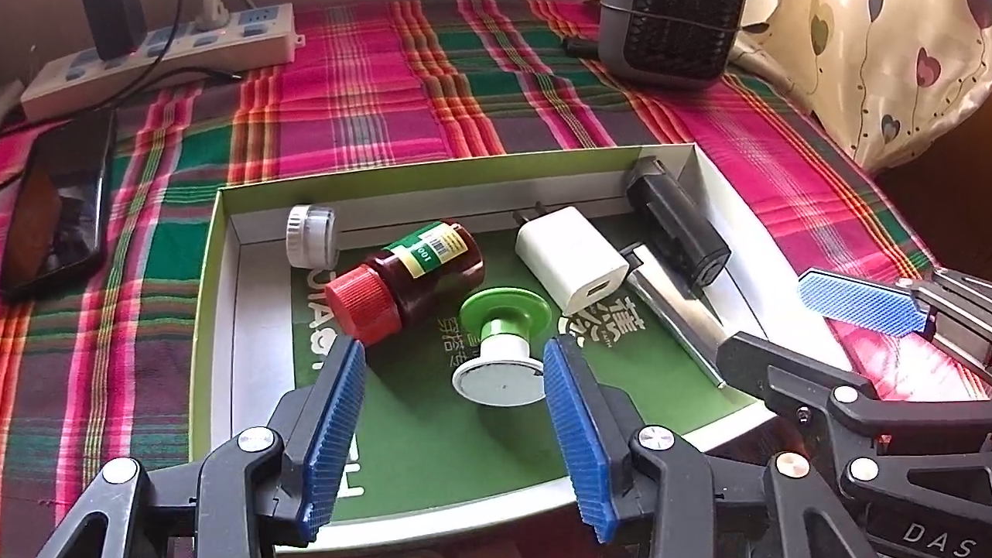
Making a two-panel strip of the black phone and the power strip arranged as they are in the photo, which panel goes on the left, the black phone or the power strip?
the black phone
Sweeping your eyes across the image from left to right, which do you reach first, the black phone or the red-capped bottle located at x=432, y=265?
the black phone
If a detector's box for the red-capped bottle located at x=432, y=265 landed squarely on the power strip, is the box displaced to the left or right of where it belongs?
left
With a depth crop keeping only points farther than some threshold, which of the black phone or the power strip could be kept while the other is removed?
the power strip
